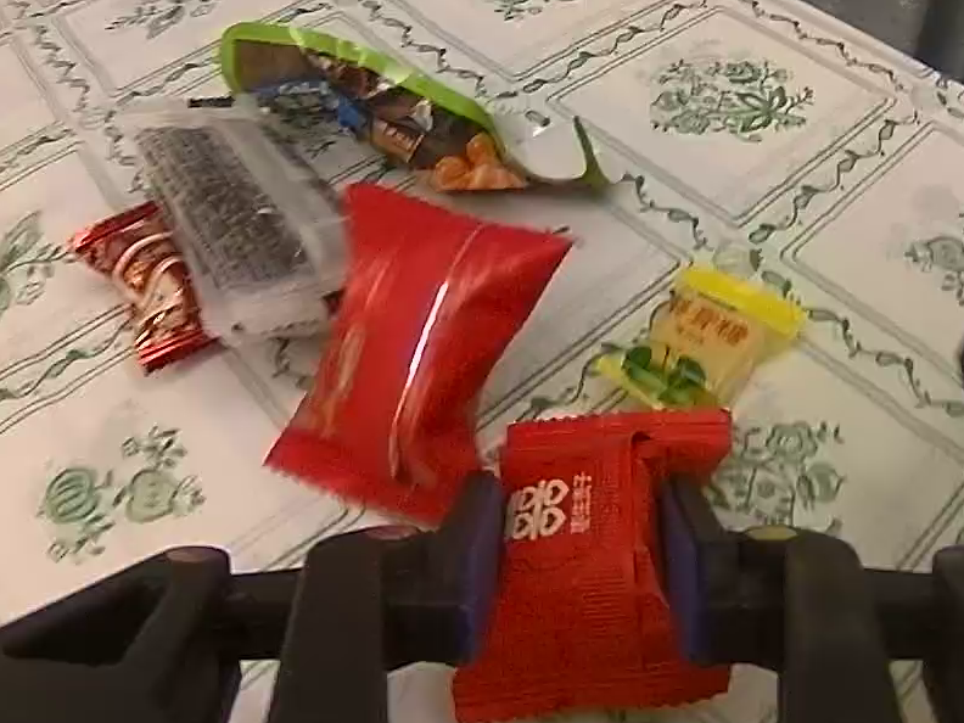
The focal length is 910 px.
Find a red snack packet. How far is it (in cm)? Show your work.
Pixel: (438, 290)
Endpoints: (373, 504), (458, 213)
Span in pixels = sqrt((458 - 373)^2 + (504 - 213)^2) = 303 px
Physical span: about 5.8 cm
Distance = focal length * physical span / span in pixels = 910 * 5.8 / 303 = 17.4 cm
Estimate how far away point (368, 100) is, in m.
0.234
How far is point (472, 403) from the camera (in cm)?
17.4
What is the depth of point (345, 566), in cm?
9.1
